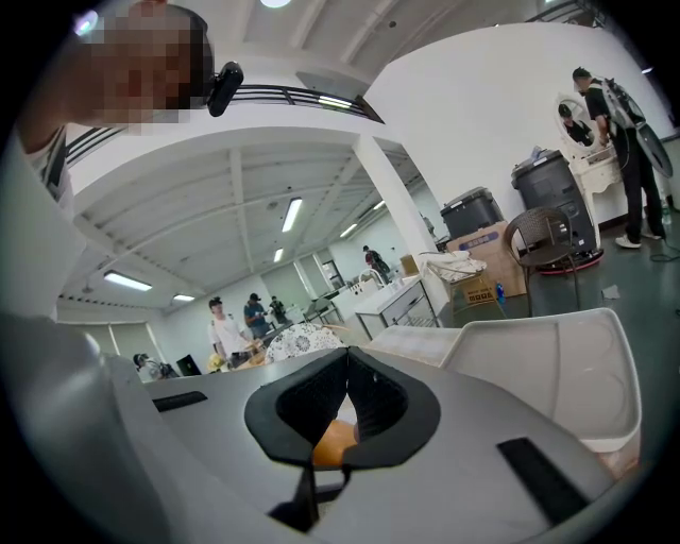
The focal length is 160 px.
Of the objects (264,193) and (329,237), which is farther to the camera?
(329,237)

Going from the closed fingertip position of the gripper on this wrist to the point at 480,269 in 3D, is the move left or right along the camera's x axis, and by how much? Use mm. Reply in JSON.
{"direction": "right", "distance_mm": 959}

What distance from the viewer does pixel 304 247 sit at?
4.477 m

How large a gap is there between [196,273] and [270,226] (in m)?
2.236

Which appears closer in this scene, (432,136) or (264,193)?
(432,136)

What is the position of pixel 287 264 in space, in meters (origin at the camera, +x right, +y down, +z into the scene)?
(-1.726, -0.209, 4.652)

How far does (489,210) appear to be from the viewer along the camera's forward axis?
1.157 meters

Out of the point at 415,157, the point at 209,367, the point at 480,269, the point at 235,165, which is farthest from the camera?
the point at 415,157

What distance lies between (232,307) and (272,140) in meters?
4.639

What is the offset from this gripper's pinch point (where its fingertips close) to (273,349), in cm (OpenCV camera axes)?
(-31.8, 30.2, 54.7)

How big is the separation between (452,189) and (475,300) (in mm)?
1532

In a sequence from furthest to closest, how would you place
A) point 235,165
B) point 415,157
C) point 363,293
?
1. point 363,293
2. point 415,157
3. point 235,165

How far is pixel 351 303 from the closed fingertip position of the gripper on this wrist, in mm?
4207

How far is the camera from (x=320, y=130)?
4.378 ft

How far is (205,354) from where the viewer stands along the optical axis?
11.636ft

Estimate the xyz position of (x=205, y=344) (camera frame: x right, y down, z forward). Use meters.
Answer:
(-4.116, 2.182, 3.616)

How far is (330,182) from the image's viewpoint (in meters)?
2.893

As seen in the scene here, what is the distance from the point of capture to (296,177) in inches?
90.03

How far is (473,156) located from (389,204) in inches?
52.30

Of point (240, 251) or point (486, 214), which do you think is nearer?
point (486, 214)

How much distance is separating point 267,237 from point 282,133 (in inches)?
109.70

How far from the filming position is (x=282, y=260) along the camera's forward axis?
4.560 metres

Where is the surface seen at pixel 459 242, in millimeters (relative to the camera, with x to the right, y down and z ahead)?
(1087, -268, 1329)

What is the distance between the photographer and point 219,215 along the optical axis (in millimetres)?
2031

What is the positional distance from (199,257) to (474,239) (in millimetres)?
4407

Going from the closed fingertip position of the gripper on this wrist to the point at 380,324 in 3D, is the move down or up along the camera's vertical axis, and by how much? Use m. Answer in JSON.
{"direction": "down", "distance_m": 0.433}

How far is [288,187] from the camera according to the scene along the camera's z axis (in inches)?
94.34
